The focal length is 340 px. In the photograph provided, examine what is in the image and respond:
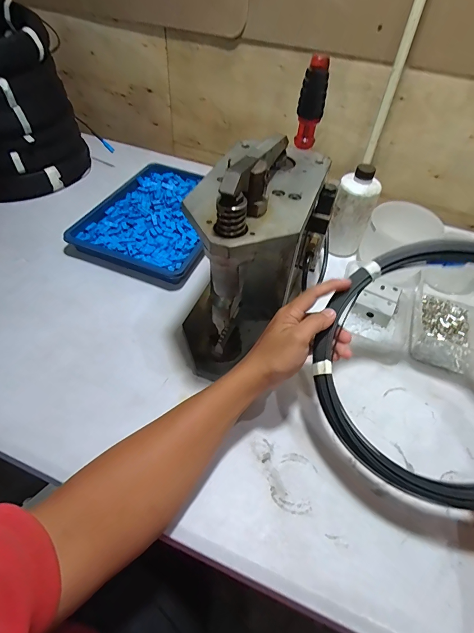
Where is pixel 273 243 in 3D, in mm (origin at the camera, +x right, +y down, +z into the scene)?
(37, -75, 354)

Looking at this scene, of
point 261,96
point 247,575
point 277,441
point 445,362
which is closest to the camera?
point 247,575

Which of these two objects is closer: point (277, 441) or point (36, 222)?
point (277, 441)

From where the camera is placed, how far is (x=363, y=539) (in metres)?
0.366

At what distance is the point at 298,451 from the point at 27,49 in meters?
0.779

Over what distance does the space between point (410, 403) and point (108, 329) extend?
45.0 centimetres

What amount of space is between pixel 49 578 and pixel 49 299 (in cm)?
40.0

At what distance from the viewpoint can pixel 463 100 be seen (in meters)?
0.698

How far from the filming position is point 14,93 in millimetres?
597

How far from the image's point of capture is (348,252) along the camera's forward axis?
0.652 metres

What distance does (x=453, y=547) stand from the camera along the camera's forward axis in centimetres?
36.6

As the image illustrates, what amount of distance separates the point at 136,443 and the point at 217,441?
0.273 ft

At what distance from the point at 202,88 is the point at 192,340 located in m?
0.692

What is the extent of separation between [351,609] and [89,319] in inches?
18.70

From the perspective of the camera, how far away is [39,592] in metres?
0.244

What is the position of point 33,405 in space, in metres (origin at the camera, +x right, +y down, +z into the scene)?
(-0.265, 0.115, 0.448)

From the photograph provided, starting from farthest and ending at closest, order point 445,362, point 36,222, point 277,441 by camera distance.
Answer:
point 36,222, point 445,362, point 277,441

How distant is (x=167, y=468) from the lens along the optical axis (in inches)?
13.28

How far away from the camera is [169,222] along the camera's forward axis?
2.258 ft

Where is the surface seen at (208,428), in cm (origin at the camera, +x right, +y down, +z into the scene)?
(-3.1, 11.8, 36.4)

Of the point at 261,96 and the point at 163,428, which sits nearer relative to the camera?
the point at 163,428

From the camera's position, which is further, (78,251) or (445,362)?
(78,251)

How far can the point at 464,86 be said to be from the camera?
68.1 cm
